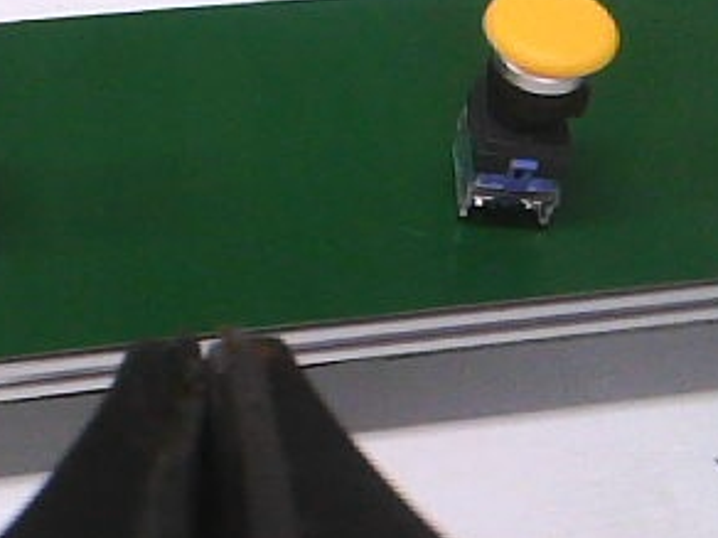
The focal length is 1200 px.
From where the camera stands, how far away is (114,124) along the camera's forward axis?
0.407 m

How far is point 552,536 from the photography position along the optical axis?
1.370 ft

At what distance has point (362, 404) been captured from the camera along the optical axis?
43.8 centimetres

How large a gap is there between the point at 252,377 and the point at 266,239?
0.280 m

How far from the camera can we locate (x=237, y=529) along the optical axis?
9.1 centimetres

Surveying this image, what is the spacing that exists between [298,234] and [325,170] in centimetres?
2.9

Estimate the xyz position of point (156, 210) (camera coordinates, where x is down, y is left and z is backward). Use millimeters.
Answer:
(-19, 65, -386)

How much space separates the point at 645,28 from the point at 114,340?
9.46 inches

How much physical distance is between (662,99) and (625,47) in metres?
0.027

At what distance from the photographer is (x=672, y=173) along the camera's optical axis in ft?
1.392

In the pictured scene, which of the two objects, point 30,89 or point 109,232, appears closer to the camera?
point 109,232

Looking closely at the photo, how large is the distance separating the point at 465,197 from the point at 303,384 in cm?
28.6

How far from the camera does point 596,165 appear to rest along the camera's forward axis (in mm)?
421

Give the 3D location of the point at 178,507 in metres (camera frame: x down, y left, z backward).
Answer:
(0.017, 0.013, -0.087)

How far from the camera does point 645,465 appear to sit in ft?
1.436

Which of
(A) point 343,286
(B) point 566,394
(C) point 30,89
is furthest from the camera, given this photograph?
(B) point 566,394

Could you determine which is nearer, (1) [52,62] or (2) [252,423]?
(2) [252,423]

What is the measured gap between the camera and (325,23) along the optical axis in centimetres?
45.0

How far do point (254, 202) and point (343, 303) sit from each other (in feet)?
0.155

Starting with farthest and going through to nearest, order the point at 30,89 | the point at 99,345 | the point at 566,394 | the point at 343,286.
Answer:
the point at 566,394
the point at 30,89
the point at 343,286
the point at 99,345

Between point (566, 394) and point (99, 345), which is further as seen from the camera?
point (566, 394)

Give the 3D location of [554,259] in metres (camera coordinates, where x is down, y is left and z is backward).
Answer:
(-0.004, -0.061, -0.395)

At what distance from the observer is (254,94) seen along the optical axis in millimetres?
424
